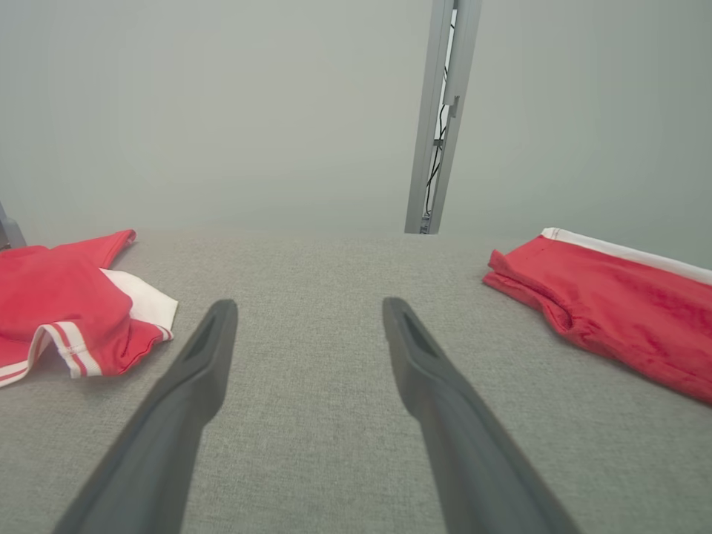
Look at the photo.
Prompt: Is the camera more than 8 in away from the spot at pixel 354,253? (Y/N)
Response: Y.

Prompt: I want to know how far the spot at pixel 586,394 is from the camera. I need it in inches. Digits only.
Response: 9.7

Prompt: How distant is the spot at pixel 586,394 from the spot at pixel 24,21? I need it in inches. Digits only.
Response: 39.2

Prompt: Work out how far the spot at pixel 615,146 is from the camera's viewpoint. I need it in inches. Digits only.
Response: 27.1

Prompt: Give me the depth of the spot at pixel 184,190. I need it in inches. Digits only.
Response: 29.7

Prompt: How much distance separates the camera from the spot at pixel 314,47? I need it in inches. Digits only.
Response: 24.2

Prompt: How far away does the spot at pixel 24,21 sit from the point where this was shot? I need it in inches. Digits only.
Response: 23.1

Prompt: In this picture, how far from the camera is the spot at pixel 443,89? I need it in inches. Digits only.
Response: 25.8

